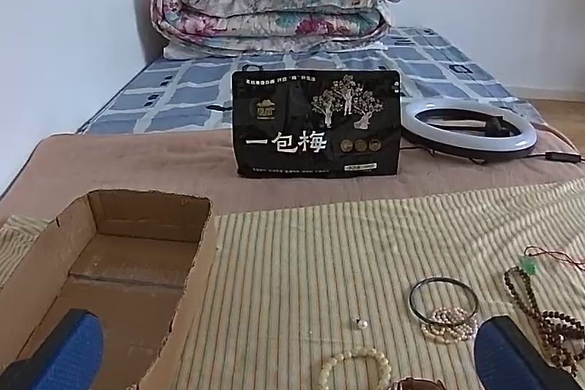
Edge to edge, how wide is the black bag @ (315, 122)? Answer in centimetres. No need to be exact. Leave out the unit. 15
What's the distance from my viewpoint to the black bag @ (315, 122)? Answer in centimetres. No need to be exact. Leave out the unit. 63
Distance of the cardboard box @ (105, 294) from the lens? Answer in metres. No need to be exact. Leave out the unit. 0.44
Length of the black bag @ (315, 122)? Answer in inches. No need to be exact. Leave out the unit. 9
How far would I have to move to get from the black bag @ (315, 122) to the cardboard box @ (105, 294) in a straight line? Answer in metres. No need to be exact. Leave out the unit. 0.36
